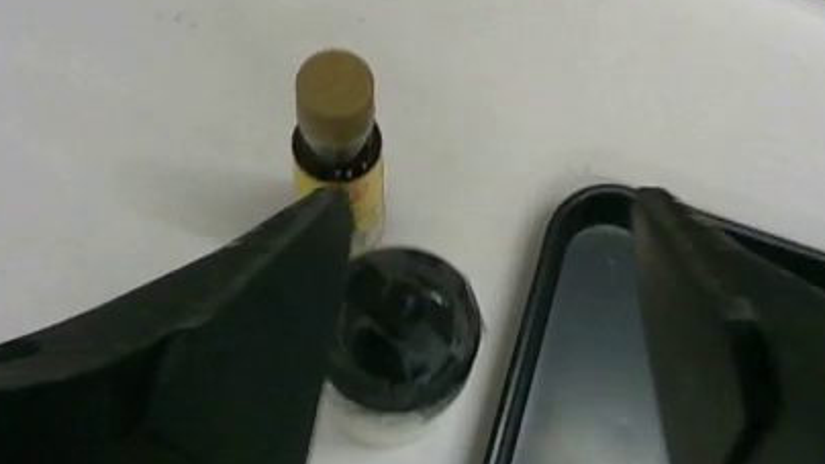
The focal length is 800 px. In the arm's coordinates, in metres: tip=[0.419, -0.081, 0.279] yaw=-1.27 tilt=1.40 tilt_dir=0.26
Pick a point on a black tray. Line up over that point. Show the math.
Black tray: at (560, 291)
Going straight down, the gripper lands at: (405, 377)
Error right in the picture: about 0.088 m
Error up in the picture: about 0.068 m
Picture right, in the arm's axes = (cos(yaw), sin(yaw)) = (cos(-1.27), sin(-1.27)) = (0.296, -0.955)
Picture up, in the arm's axes = (-sin(yaw), cos(yaw)) = (0.955, 0.296)
Move = error right * picture right + error up * picture up = 0.088 * (0.296, -0.955) + 0.068 * (0.955, 0.296) = (0.091, -0.064) m
Target = tip + move = (0.419, -0.081) + (0.091, -0.064) = (0.510, -0.145) m
Distance to move = sqrt(0.091^2 + (-0.064)^2) = 0.111 m
Lined up already (within 0.02 m)? 0.111 >= 0.02, so no
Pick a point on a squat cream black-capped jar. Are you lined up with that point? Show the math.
Squat cream black-capped jar: at (401, 336)
Going straight down, the gripper lands at: (405, 377)
Error right in the picture: about -0.002 m
Error up in the picture: about 0.013 m
Picture right, in the arm's axes = (cos(yaw), sin(yaw)) = (cos(-1.27), sin(-1.27)) = (0.296, -0.955)
Picture up, in the arm's axes = (-sin(yaw), cos(yaw)) = (0.955, 0.296)
Move = error right * picture right + error up * picture up = -0.002 * (0.296, -0.955) + 0.013 * (0.955, 0.296) = (0.012, 0.006) m
Target = tip + move = (0.419, -0.081) + (0.012, 0.006) = (0.431, -0.075) m
Distance to move = sqrt(0.012^2 + 0.006^2) = 0.013 m
Lined up (within 0.02 m)? 0.013 < 0.02, so yes
